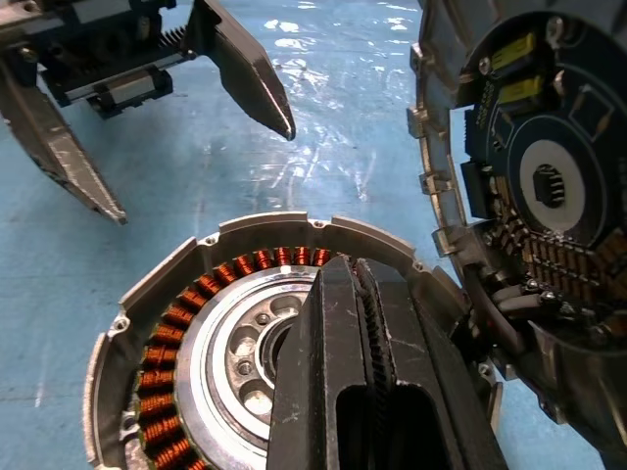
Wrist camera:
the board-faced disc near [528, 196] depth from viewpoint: 0.075 meters
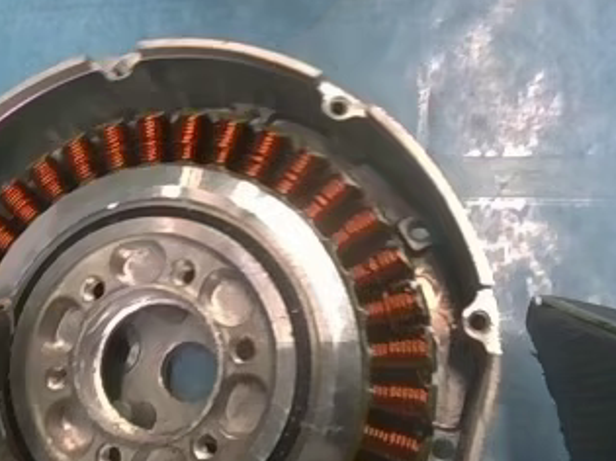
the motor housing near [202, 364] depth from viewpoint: 0.113 meters
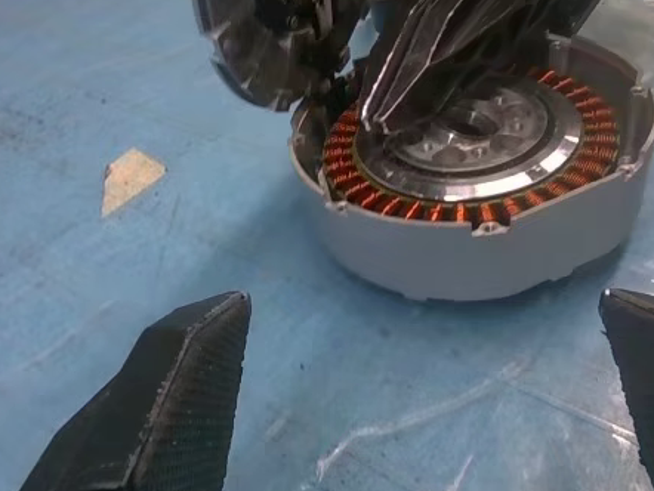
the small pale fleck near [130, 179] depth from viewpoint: 0.210 meters
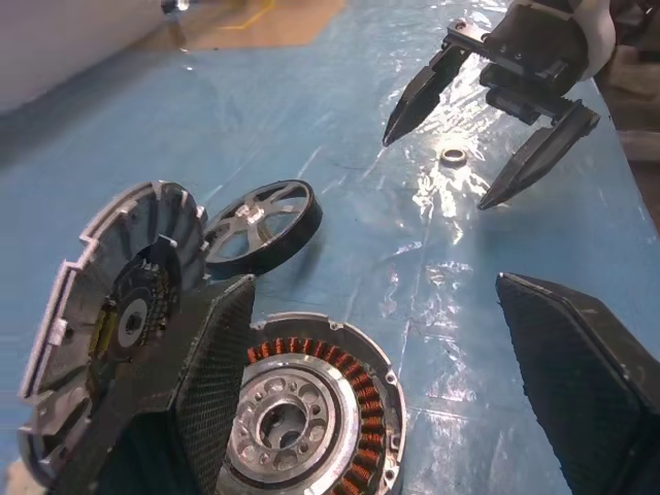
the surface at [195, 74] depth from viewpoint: 0.566 meters
